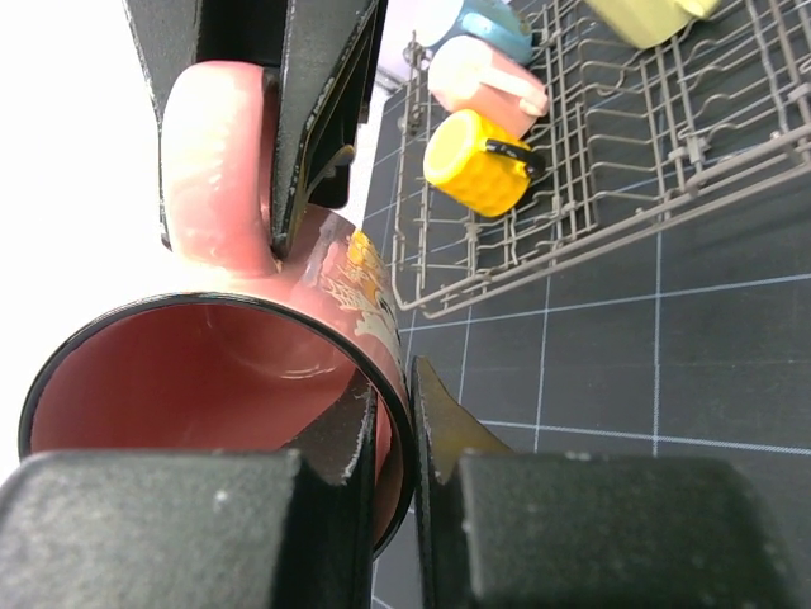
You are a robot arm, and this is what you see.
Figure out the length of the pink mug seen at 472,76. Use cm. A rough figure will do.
I'd say 13 centimetres.

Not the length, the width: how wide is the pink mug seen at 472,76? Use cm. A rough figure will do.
It's about 6 centimetres across.

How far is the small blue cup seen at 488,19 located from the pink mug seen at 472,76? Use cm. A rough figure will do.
Just about 7 centimetres.

